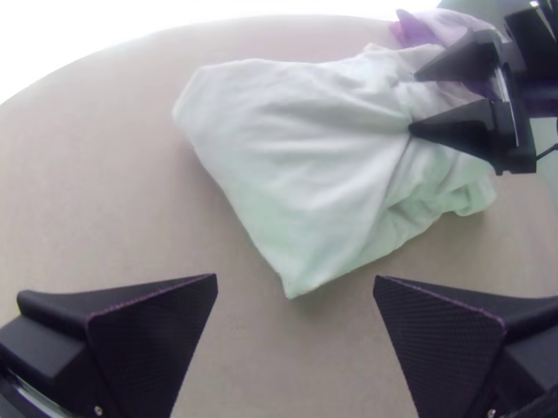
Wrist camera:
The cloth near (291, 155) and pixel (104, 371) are 12 centimeters apart.
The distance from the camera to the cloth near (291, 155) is 14 centimeters.
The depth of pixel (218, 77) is 14 centimeters.
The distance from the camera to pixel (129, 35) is 21 centimeters.
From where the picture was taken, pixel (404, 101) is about 18 centimeters away.
